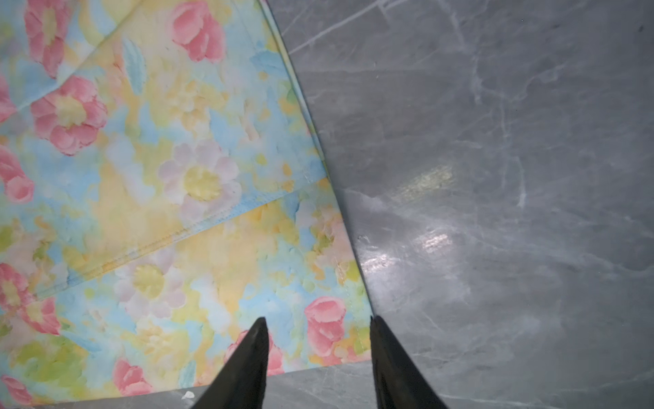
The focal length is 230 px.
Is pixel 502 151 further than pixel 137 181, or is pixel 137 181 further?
pixel 137 181

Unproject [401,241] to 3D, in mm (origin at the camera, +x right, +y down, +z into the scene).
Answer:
(51, 25, 142)

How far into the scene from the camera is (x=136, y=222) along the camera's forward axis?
0.536ft

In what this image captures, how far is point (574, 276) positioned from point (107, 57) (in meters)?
0.306

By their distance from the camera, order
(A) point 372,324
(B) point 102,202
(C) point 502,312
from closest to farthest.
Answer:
(A) point 372,324 → (C) point 502,312 → (B) point 102,202

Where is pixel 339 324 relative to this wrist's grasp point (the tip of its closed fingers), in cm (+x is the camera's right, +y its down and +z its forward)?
(1.5, 3.2, 6.5)

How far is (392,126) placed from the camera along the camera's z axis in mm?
129

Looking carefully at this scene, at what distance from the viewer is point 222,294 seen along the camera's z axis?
0.538 feet

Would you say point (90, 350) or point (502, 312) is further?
point (90, 350)

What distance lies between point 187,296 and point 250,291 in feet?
0.161

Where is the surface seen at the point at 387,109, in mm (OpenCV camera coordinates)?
(38, -46, 128)

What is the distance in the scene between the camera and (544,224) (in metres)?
0.129

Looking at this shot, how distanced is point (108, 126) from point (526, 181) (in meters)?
0.256

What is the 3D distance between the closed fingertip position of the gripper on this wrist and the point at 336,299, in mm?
64

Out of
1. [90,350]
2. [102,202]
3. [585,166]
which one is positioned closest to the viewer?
[585,166]

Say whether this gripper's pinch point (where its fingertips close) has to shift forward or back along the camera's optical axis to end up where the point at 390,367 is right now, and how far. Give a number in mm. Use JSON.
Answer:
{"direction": "back", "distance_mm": 26}

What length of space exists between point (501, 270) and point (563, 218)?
0.041 m

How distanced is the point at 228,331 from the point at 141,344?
0.079 metres

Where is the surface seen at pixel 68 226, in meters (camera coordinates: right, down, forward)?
(-0.188, 0.020, 0.172)

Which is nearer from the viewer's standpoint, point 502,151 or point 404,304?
point 502,151

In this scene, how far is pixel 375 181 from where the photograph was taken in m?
0.136

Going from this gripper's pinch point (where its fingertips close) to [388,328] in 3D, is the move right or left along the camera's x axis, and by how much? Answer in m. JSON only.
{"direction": "right", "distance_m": 0.026}

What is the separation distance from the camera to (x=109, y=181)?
0.524 ft

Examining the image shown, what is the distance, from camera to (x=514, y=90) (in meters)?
0.118

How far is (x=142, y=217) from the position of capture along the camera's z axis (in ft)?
0.531

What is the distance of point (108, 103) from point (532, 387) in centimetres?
32.6

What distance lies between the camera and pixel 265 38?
0.421 feet
